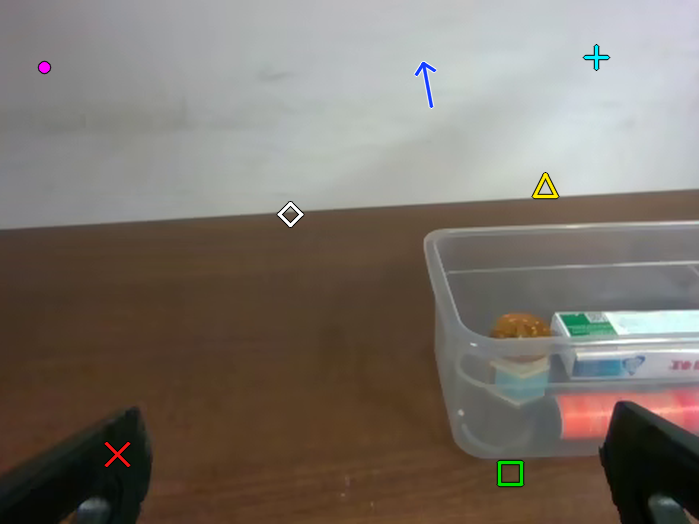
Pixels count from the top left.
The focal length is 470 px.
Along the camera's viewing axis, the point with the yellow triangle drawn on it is 63.3 centimetres out.
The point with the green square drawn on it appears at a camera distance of 27.2 centimetres.
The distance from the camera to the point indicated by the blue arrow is 55.2 centimetres.
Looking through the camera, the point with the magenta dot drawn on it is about 53.8 centimetres away.
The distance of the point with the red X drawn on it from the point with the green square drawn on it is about 24.7 centimetres.
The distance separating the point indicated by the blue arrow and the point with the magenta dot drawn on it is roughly 42.1 centimetres.
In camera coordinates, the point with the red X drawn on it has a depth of 8.7 centimetres.
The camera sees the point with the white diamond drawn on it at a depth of 62.1 centimetres.
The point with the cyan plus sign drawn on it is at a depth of 55.7 centimetres.
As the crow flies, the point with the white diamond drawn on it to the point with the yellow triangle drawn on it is 34.8 centimetres.
